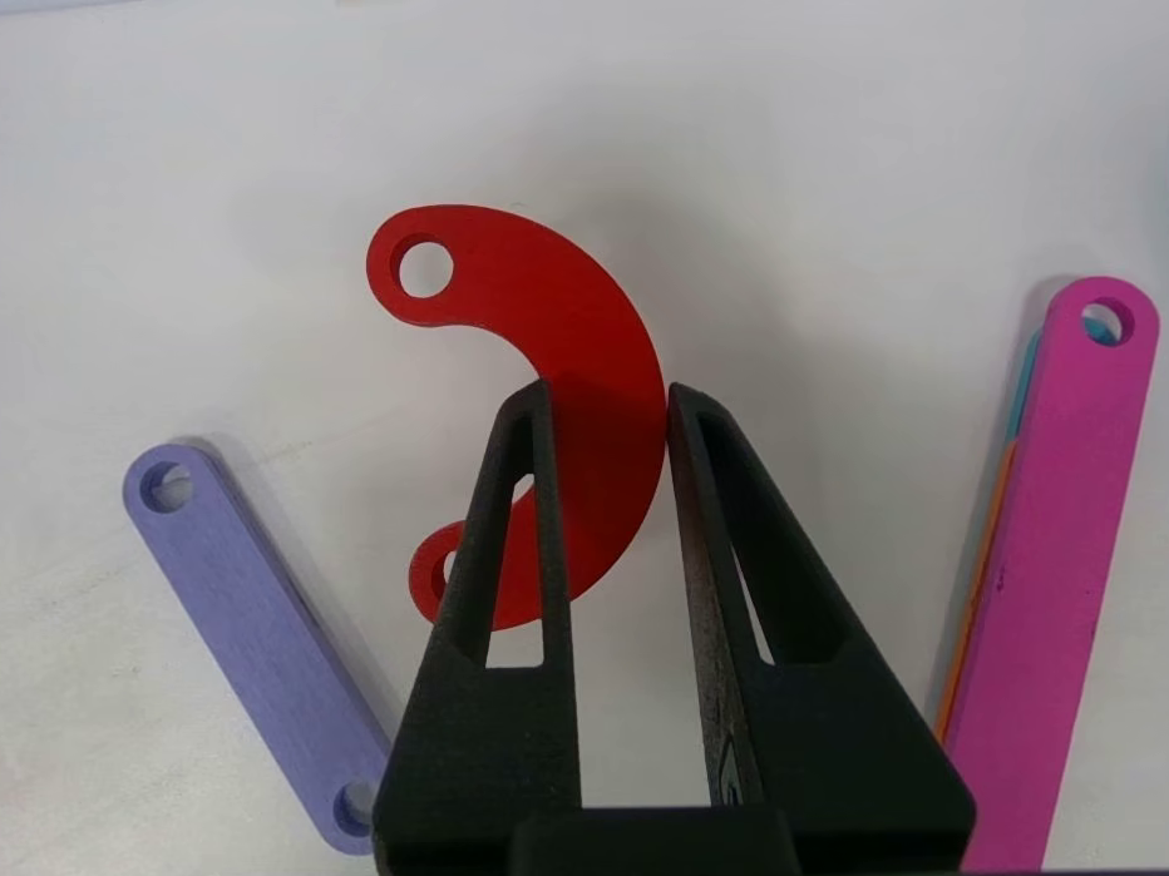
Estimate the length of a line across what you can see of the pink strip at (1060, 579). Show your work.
Actual span ≈ 2.1 cm
Endpoints: (989, 563), (1104, 589)
Span in pixels = sqrt((1104 - 989)^2 + (589 - 563)^2) = 118 px
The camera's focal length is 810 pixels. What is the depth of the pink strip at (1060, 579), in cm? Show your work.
Distance = focal length * actual span / span in pixels = 810 * 2.1 / 118 = 14.4 cm
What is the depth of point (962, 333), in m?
0.163
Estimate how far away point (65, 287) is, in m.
0.171
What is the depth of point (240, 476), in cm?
16.4
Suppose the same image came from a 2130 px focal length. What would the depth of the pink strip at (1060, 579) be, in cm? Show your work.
Distance = focal length * actual span / span in pixels = 2130 * 2.1 / 118 = 37.9 cm
